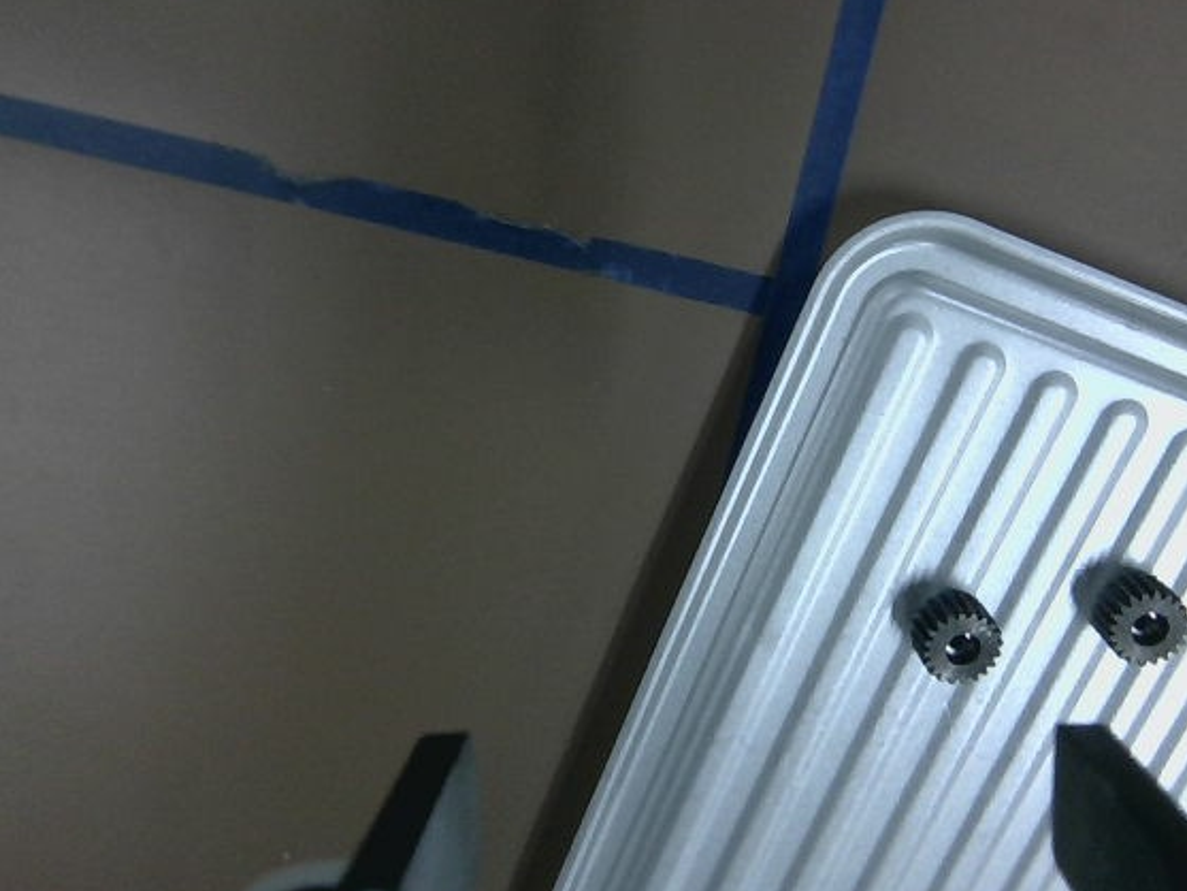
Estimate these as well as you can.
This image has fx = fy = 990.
Estimate depth: the small toothed gear @ x=957, y=638. Don't use digits. ten inches
What distance separates the white-silver ribbed tray @ x=994, y=418 from the small toothed gear @ x=957, y=638? Don't use digits. two inches
From where this photo was taken, how far away is the white-silver ribbed tray? Don't use digits. ten inches
Is the small toothed gear @ x=957, y=638 more than 1.6 inches wide, edge to edge? Answer yes or no. no
